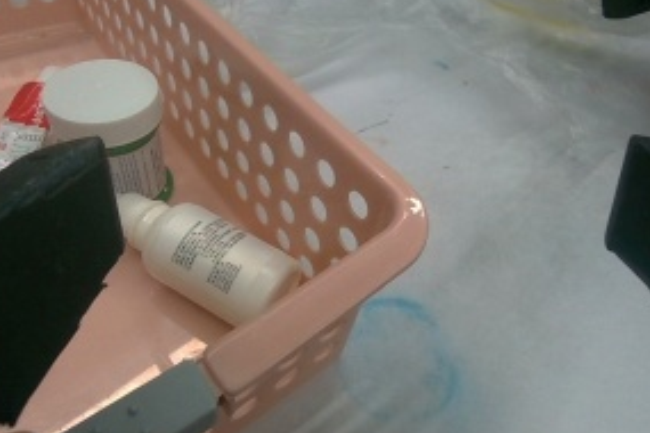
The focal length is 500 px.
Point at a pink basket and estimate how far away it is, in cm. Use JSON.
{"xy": [313, 156], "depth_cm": 15.1}
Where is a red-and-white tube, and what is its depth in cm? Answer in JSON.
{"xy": [12, 135], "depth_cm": 21.0}
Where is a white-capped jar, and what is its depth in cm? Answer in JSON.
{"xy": [110, 121], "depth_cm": 17.1}
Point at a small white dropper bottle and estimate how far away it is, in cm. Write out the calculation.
Location: (210, 258)
Edges: (179, 290), (219, 218)
Apparent size = sqrt((219 - 179)^2 + (290 - 218)^2) = 82 px
Actual size ≈ 2.8 cm
Depth = focal length * actual size / apparent size = 500 * 2.8 / 82 = 17.1 cm
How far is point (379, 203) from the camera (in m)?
0.133
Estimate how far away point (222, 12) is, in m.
0.339
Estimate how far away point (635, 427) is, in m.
0.176
